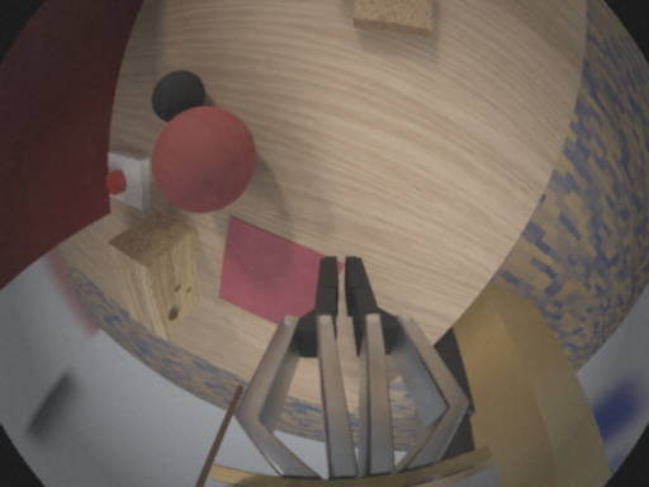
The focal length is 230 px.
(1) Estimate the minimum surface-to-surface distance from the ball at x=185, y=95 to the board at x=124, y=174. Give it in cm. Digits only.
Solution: 6
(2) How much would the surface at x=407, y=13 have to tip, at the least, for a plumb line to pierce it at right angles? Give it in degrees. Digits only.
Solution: 0
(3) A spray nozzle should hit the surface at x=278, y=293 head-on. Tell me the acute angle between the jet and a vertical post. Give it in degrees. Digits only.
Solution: 0
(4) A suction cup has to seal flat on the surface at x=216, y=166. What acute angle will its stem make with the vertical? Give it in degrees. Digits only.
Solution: 49
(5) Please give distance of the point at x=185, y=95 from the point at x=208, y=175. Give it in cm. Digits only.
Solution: 7
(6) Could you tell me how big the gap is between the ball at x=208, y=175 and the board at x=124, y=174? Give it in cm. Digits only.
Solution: 6
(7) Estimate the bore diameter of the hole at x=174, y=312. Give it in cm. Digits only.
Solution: 2
